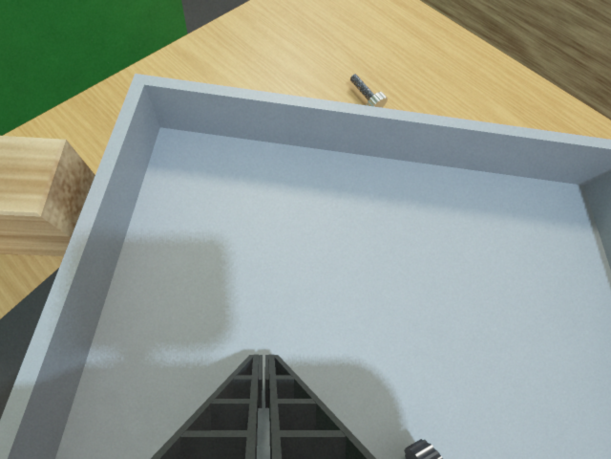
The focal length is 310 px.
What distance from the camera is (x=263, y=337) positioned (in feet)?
0.436

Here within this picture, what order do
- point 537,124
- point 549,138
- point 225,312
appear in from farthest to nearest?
point 537,124 > point 549,138 > point 225,312

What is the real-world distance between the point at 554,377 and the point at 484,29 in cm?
48.4

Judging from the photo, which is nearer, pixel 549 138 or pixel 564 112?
pixel 549 138

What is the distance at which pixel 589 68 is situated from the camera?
0.429m

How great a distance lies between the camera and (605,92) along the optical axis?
1.429 feet

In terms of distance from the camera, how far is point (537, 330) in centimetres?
15.8

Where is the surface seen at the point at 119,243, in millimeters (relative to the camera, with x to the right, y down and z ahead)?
(-86, 6, 132)

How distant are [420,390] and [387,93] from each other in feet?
0.551

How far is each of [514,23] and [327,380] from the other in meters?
0.521

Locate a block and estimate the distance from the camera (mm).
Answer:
(1, 191), 92 mm

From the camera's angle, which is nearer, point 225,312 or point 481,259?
point 225,312

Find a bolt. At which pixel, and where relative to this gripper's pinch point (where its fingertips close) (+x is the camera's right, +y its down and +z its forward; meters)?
(368, 94), offset (0.052, -0.134, 0.073)

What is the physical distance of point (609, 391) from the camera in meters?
0.153

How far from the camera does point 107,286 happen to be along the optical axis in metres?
0.126

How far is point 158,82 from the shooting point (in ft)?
0.456

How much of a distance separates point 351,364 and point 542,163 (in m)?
0.145

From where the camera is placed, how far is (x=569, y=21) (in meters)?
0.412

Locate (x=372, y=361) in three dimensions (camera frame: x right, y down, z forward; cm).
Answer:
(2.7, 5.6, 13.8)
